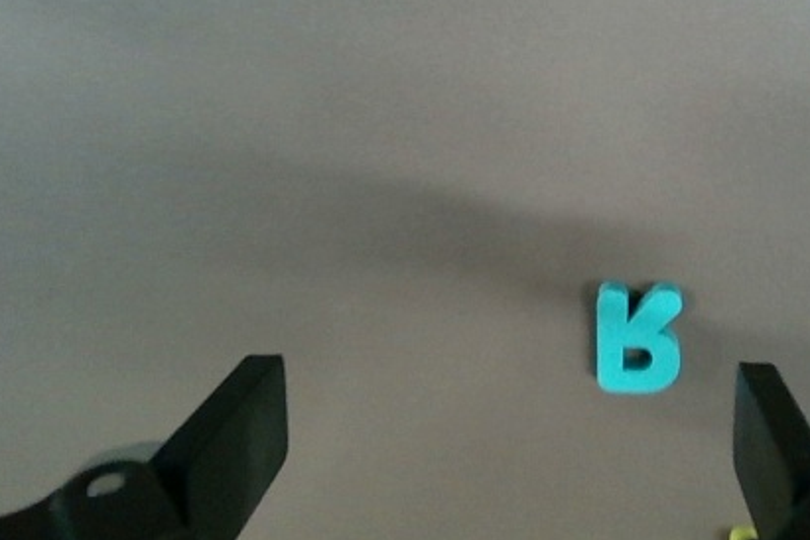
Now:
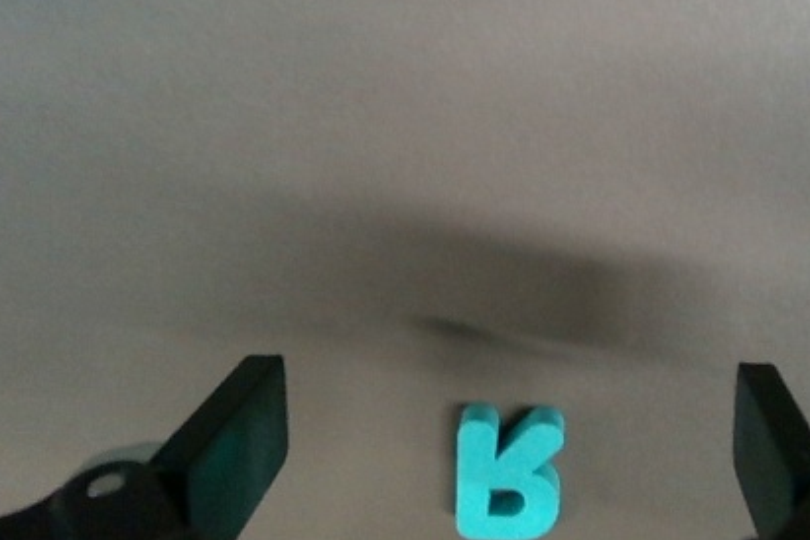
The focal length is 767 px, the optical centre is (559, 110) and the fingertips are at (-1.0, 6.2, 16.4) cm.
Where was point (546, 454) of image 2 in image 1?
[669, 317]
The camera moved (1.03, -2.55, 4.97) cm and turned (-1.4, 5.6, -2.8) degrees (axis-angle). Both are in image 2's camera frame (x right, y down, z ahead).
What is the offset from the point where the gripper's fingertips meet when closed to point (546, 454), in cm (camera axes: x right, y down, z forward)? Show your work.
In image 1: (669, 317)
Lens distortion: small
With the camera's turn undone = (669, 317) rotated by (1.4, -5.6, 2.8) degrees = (583, 299)
Parallax in y = 299 − 454 = -155 px
Pixels from centre = 299 − 110 = 189 px
Depth = (focal length × move down − pixels from centre × move ahead) / parallax = (767 × (-2.55) − 189 × 4.97) / (-155) = (-1955.85 − 939.33) / (-155) = -2895.18 / (-155) = 18.7 cm
Right of the camera = (x − centre x) × depth / focal length = (546 − 559) × 18.7 / 767 = -0.3 cm
Down from the camera = (y − centre y) × depth / focal length = (454 − 110) × 18.7 / 767 = 8.4 cm
From the fingertips = (right, down, depth) − fingertips = (-0.3, 8.4, 18.7) − (-1.0, 6.2, 16.4) = (0.7, 2.2, 2.3) cm
Is that point where the fingertips would close? no
